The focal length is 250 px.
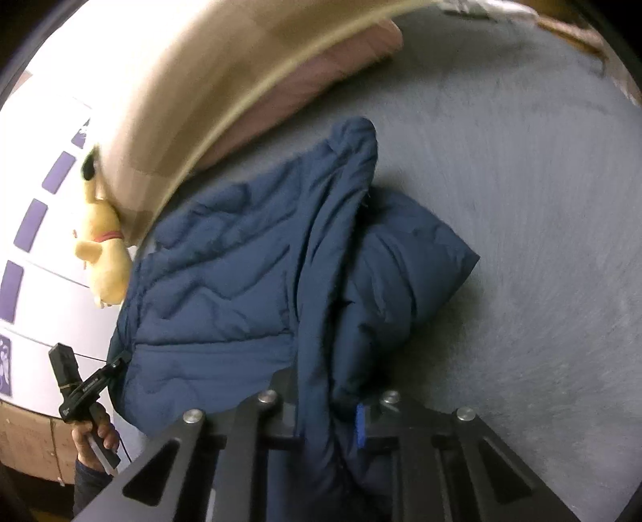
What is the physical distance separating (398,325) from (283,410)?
0.062m

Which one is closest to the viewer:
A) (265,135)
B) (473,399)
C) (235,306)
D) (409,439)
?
(409,439)

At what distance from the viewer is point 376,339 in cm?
10.4

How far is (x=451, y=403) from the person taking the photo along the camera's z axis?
0.133 m

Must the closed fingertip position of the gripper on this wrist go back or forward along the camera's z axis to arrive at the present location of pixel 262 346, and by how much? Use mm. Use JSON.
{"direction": "forward", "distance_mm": 26}

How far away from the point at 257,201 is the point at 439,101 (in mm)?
206

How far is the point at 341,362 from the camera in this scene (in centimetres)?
9.8

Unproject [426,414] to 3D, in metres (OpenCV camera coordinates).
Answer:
(0.038, 0.049, 0.076)

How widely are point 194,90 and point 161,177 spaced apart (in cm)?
20.0

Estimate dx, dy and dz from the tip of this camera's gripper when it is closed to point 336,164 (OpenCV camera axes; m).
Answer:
(0.007, -0.113, 0.019)

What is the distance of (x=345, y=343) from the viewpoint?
100 mm

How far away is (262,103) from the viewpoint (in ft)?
0.897

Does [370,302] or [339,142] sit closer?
[370,302]

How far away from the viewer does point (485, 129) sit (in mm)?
143

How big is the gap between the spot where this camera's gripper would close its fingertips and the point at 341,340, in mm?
30

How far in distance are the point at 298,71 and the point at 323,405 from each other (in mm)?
353

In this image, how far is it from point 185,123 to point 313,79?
0.187 meters

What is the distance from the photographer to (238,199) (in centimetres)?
19.6

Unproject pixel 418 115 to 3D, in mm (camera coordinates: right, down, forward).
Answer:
(92, -162, 188)

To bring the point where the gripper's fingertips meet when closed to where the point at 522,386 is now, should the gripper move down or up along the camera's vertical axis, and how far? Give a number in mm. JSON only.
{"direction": "down", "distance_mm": 31}

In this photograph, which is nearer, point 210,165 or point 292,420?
point 292,420

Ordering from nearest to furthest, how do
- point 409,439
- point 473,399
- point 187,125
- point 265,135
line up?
point 409,439, point 473,399, point 187,125, point 265,135

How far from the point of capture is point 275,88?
0.825 feet

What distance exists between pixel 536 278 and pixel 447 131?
142mm

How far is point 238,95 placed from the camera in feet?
0.773

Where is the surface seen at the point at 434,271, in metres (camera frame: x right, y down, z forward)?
(0.054, -0.005, 0.112)

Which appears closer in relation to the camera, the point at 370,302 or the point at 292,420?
the point at 292,420
